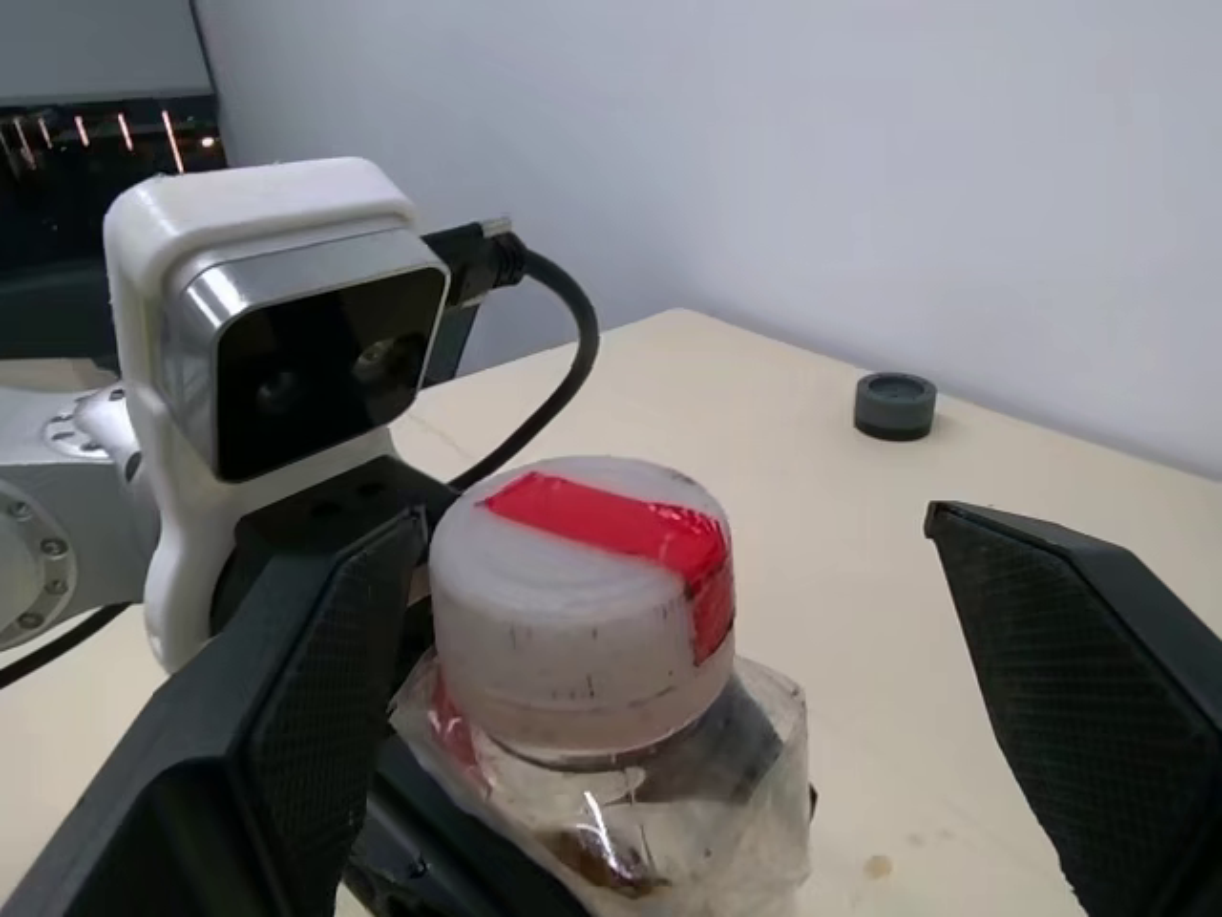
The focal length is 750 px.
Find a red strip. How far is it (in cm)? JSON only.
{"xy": [673, 535], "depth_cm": 9.0}
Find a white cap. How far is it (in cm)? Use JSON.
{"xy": [583, 648], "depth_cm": 8.2}
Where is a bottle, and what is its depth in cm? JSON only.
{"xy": [587, 711], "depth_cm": 8.5}
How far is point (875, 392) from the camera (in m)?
0.60
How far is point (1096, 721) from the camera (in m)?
0.07
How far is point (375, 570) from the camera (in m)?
0.08
